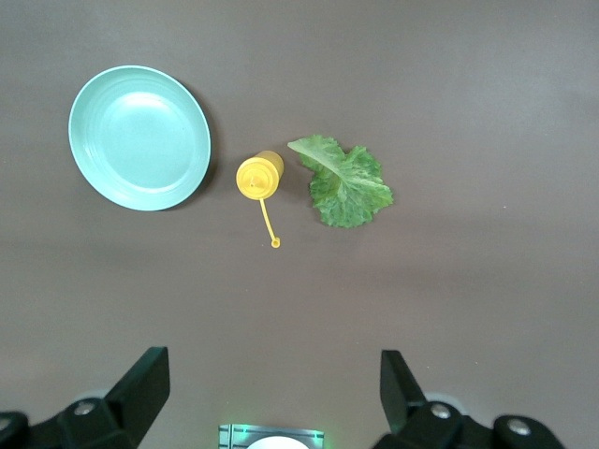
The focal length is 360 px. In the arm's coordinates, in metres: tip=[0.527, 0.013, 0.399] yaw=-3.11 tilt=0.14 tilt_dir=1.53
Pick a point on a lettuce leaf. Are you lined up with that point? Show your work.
Lettuce leaf: pixel (348, 191)
Spot straight below the gripper: (294, 199)
Gap right in the image ≈ 0.081 m
Gap up in the image ≈ 0.015 m
Image right, in the arm's axes = (cos(yaw), sin(yaw)) = (cos(-3.11), sin(-3.11)) = (-1.000, -0.032)
Image up, in the arm's axes = (-sin(yaw), cos(yaw)) = (0.032, -1.000)
Move = gap right × image right + gap up × image up = 0.081 × (-1.000, -0.032) + 0.015 × (0.032, -1.000) = (-0.081, -0.018) m
Target = tip + move = (0.527, 0.013) + (-0.081, -0.018) = (0.446, -0.005) m
Length of the move = √((-0.081)² + (-0.018)²) = 0.083 m
Lined up (within 0.02 m)? 0.083 ≥ 0.02, so no
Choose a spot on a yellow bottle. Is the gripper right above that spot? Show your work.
Yellow bottle: pixel (258, 173)
Spot straight below the gripper: (294, 199)
Gap right in the image ≈ -0.034 m
Gap up in the image ≈ 0.057 m
Image right, in the arm's axes = (cos(yaw), sin(yaw)) = (cos(-3.11), sin(-3.11)) = (-1.000, -0.032)
Image up, in the arm's axes = (-sin(yaw), cos(yaw)) = (0.032, -1.000)
Move = gap right × image right + gap up × image up = -0.034 × (-1.000, -0.032) + 0.057 × (0.032, -1.000) = (0.036, -0.056) m
Target = tip + move = (0.527, 0.013) + (0.036, -0.056) = (0.563, -0.043) m
Length of the move = √(0.036² + (-0.056)²) = 0.067 m
Lined up (within 0.02 m)? 0.067 ≥ 0.02, so no
